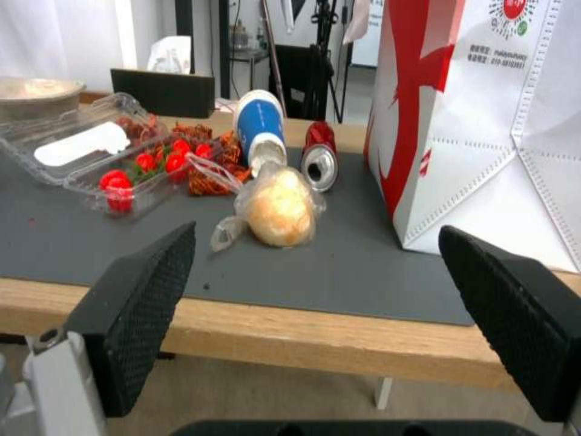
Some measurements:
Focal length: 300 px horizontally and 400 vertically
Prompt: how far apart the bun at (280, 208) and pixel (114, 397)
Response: Straight line: 238 millimeters.

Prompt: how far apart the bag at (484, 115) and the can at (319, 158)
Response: Straight line: 209 millimeters.

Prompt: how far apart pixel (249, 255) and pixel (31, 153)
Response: Straight line: 293 millimeters.

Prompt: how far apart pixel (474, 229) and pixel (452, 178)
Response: Straight line: 54 millimeters.

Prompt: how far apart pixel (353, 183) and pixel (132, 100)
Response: Straight line: 388 millimeters.

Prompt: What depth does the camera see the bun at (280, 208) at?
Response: Looks like 303 millimeters.

